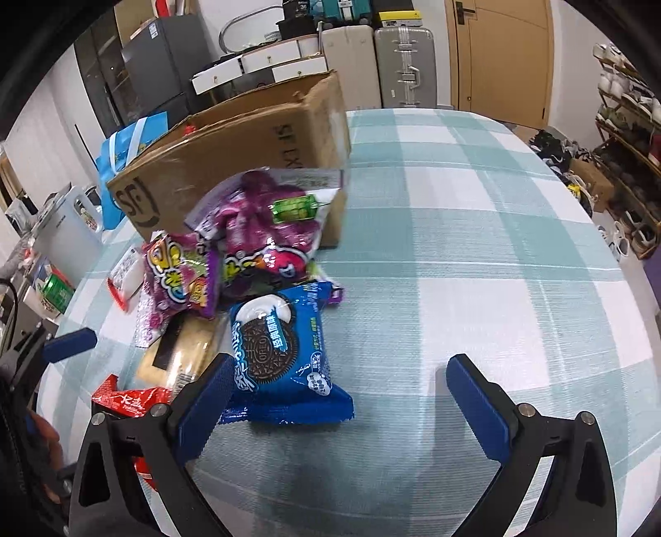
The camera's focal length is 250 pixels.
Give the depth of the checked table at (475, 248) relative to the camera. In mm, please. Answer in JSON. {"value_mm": 171}
